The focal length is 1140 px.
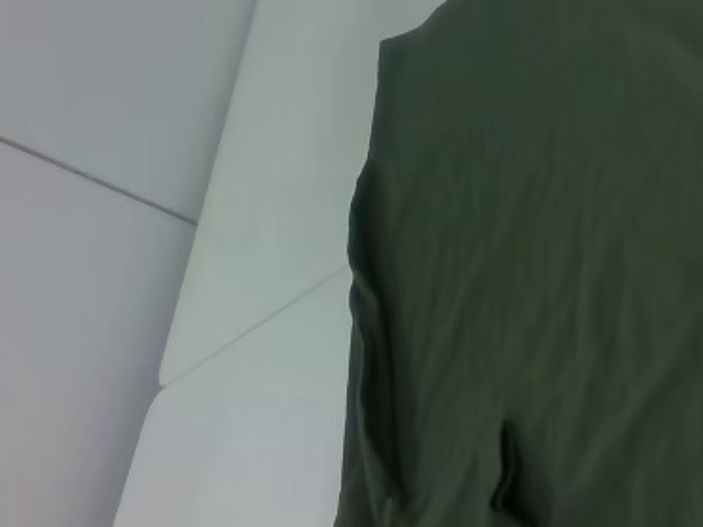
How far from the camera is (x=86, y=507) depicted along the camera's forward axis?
113.1 centimetres

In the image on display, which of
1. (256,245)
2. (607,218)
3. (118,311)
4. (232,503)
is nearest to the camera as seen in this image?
(607,218)

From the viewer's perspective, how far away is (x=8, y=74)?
1.178m

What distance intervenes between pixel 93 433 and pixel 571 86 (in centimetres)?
70.0

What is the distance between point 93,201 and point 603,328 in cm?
78.7

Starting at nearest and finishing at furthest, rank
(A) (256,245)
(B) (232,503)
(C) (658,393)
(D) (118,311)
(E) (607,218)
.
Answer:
1. (C) (658,393)
2. (E) (607,218)
3. (B) (232,503)
4. (A) (256,245)
5. (D) (118,311)

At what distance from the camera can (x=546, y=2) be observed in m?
0.678

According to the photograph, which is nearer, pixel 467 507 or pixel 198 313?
pixel 467 507

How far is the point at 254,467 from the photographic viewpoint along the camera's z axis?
0.824 meters

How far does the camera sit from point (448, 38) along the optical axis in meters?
0.784

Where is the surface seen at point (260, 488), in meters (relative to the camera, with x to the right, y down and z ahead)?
(-0.062, 0.153, 0.799)

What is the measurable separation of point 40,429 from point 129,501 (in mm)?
126

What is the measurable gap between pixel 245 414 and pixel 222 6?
608mm

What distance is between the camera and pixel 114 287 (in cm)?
118.7

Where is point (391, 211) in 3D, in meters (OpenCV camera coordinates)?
(0.026, -0.035, 0.758)

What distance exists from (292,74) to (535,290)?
594 millimetres

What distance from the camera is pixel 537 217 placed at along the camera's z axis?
596 mm

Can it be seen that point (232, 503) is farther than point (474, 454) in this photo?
Yes

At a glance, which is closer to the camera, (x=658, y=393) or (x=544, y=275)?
(x=658, y=393)

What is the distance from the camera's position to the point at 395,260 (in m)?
0.725

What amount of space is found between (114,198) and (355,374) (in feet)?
1.948

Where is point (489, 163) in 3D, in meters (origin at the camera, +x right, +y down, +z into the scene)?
(0.081, -0.058, 0.665)

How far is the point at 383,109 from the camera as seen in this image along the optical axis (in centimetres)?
83.1
